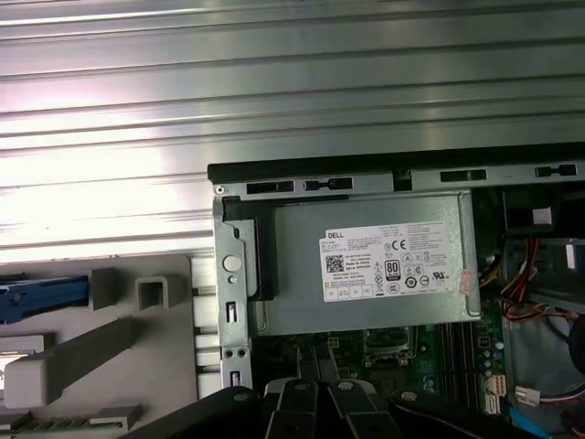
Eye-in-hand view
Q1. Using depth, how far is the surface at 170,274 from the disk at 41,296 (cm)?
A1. Approximately 11.9 cm.

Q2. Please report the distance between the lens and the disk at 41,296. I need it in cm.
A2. Depth: 27.0 cm.

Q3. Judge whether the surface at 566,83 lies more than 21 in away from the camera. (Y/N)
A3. N

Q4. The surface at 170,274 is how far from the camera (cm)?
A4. I'd estimate 36.9 cm.

